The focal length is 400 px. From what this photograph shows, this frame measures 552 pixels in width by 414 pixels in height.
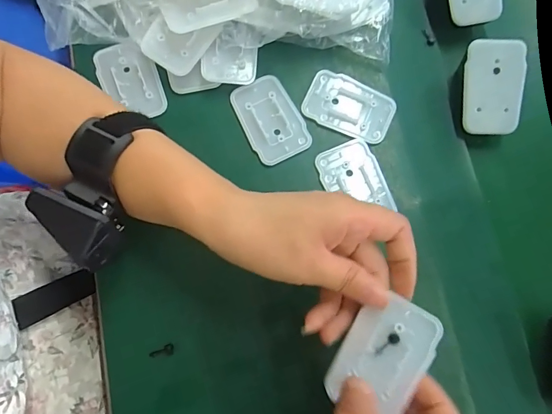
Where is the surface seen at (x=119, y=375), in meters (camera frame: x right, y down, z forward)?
(-0.108, 0.117, 0.278)

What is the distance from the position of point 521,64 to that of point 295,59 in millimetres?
169

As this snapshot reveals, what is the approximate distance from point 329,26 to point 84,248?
236mm

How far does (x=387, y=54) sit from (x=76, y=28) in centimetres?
25.1

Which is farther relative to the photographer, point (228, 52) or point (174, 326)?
point (228, 52)

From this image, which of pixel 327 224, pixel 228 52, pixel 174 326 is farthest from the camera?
pixel 228 52

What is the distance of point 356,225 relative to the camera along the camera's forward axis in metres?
0.218

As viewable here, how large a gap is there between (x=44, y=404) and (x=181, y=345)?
0.105 m

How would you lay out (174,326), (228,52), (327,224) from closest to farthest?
(327,224), (174,326), (228,52)

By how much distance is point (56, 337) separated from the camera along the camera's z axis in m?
0.307

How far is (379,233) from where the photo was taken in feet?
0.750

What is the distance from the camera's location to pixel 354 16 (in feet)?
1.005

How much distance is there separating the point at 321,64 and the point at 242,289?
19.2 cm

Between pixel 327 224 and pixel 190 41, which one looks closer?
pixel 327 224

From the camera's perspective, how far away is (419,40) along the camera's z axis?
1.091ft

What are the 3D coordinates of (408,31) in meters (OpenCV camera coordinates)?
(0.109, -0.144, 0.329)

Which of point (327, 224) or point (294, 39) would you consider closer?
point (327, 224)

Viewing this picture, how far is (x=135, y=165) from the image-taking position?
9.31 inches

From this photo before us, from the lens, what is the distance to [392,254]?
23.7 cm

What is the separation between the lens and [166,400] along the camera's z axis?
0.932 ft

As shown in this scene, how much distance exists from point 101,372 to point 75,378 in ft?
0.092

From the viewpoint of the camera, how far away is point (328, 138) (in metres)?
0.316

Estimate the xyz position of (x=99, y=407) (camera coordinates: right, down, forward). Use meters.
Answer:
(-0.142, 0.161, 0.322)
